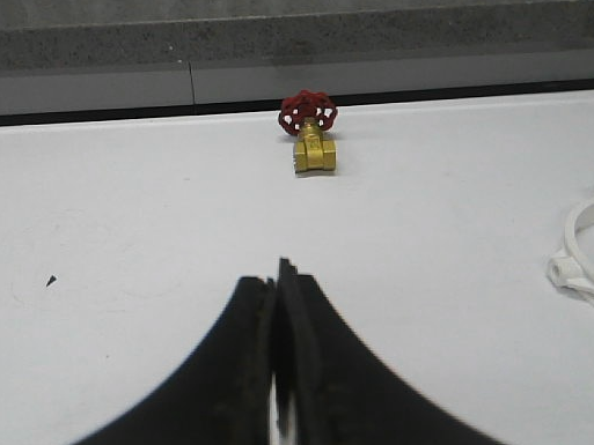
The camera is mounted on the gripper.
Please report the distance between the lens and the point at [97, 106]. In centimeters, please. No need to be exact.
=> 56 centimeters
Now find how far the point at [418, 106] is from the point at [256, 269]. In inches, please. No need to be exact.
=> 11 inches
